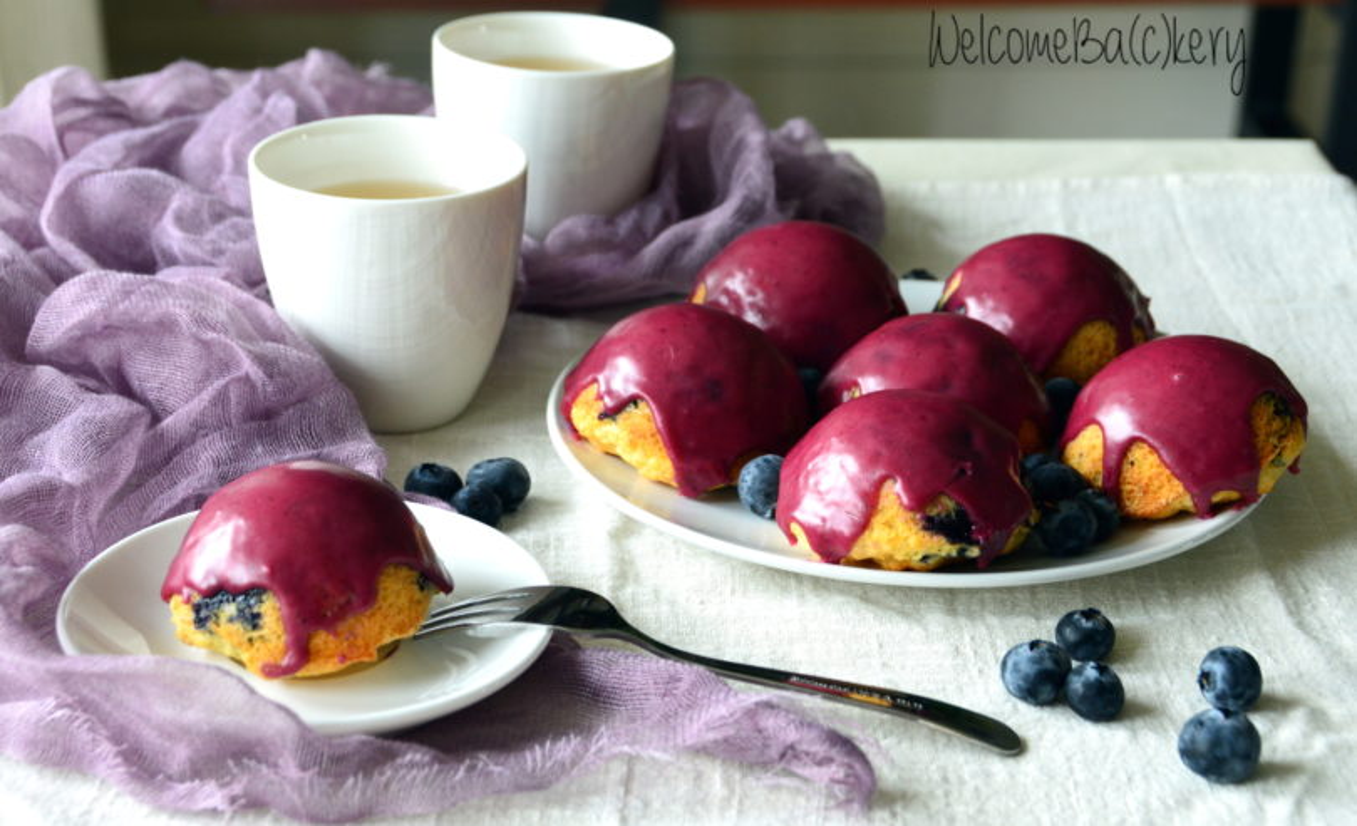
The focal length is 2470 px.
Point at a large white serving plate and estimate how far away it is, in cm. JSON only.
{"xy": [778, 553], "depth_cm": 64.0}
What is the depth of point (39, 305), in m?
0.747
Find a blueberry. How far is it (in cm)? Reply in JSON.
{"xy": [1220, 746], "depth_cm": 56.8}
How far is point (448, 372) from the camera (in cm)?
74.1
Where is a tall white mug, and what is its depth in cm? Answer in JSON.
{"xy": [391, 253], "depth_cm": 71.3}
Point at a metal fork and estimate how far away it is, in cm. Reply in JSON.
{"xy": [610, 625], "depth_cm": 61.2}
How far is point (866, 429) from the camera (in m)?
0.632
